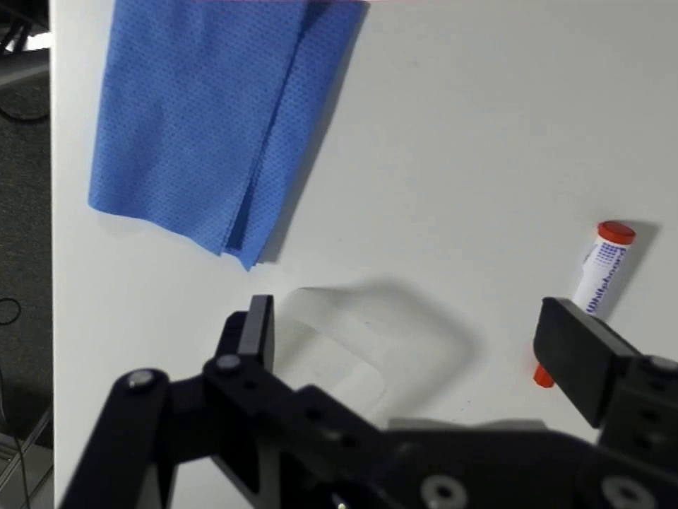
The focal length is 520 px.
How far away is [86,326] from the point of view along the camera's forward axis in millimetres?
436

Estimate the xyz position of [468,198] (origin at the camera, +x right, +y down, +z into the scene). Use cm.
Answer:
(8.5, -3.7, 34.4)

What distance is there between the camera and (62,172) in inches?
14.31

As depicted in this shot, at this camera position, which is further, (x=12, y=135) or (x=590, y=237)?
(x=12, y=135)

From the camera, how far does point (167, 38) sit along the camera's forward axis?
301mm

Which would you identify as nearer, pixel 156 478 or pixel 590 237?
pixel 156 478

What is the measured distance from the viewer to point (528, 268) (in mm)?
365

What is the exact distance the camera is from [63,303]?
42.6 centimetres

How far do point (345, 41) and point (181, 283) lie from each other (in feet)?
0.72

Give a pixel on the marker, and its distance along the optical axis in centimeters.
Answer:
[601,276], 34.1 centimeters

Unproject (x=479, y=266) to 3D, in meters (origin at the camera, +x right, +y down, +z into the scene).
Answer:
(0.099, 0.008, 0.368)

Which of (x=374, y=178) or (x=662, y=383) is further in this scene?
(x=374, y=178)

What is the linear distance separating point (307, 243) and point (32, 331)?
5.366ft

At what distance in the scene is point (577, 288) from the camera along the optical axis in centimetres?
35.7

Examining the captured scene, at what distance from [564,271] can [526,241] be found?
0.04 m

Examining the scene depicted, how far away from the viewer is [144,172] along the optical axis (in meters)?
0.35

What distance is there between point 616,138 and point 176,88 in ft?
0.88

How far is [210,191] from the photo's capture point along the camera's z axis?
0.35 meters
